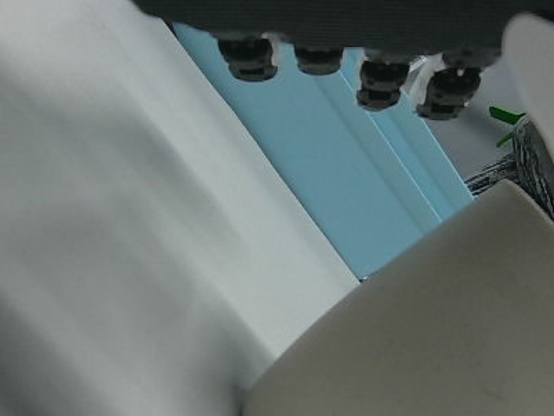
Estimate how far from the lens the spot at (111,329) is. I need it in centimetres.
16.7 centimetres
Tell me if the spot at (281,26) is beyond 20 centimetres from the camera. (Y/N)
N
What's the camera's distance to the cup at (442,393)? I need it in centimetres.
15.8 centimetres
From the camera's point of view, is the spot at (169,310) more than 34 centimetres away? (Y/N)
N
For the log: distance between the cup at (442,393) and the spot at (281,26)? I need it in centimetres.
10.9 centimetres
